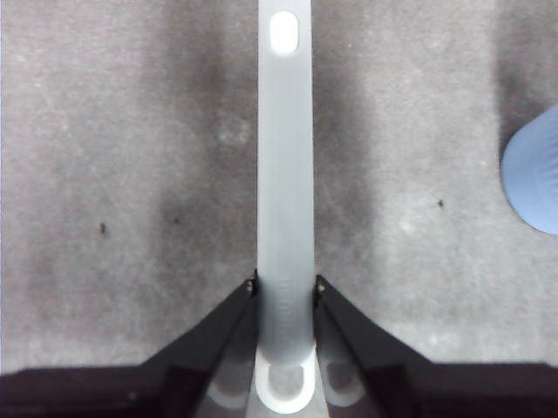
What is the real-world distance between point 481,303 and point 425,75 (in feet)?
0.36

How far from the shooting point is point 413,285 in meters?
0.18

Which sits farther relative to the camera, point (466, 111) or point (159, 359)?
point (466, 111)

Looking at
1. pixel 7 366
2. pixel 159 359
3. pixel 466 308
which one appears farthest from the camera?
pixel 466 308

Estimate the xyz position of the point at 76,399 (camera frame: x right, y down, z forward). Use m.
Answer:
(-0.028, 0.025, 0.052)

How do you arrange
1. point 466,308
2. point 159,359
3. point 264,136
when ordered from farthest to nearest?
point 466,308
point 264,136
point 159,359

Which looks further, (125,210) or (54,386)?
(125,210)

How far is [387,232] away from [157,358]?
123mm

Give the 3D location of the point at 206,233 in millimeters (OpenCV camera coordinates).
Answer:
(-34, 10, 168)

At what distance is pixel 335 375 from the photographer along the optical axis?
0.10m

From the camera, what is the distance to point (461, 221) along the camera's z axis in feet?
0.61

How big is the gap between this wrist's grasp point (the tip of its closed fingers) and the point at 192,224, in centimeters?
5.6

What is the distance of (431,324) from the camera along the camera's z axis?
17.6 cm

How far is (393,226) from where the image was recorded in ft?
0.59

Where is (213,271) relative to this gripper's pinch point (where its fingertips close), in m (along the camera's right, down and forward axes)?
(-0.030, -0.001, 0.033)

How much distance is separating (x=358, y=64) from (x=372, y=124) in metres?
0.03

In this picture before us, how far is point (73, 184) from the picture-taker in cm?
16.3

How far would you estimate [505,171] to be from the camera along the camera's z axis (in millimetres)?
186

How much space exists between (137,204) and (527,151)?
167 millimetres

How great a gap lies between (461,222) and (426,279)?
3.2 cm

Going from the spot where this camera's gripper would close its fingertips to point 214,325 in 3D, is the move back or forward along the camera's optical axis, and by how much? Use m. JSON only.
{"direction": "back", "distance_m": 0.037}

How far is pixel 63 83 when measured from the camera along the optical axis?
0.17 metres

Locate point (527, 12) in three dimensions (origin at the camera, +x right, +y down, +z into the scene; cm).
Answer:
(12.6, -10.3, 20.6)

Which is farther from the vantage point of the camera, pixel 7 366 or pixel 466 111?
pixel 466 111

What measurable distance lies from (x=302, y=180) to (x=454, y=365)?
0.07 m

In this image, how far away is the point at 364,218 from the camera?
17.8 cm

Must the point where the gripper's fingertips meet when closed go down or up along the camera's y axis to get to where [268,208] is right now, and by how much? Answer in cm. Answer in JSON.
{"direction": "up", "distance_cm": 2.7}
